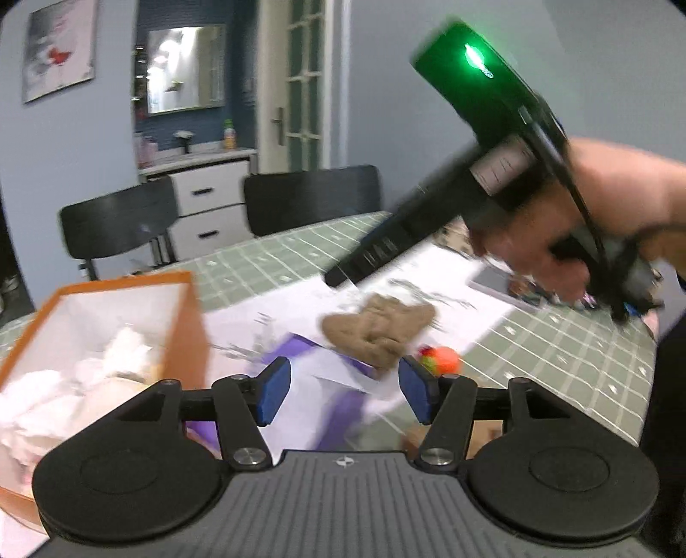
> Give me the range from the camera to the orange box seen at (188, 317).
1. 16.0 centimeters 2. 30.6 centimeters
2.
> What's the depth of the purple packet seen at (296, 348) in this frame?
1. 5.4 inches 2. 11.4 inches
2.
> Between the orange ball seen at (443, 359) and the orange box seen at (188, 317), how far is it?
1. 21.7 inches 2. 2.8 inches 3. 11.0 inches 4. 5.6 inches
3.
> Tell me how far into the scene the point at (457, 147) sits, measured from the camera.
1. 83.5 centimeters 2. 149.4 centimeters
1.
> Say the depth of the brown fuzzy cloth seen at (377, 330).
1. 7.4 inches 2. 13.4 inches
2.
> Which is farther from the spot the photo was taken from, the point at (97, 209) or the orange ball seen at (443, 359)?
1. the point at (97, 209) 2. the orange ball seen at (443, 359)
1.
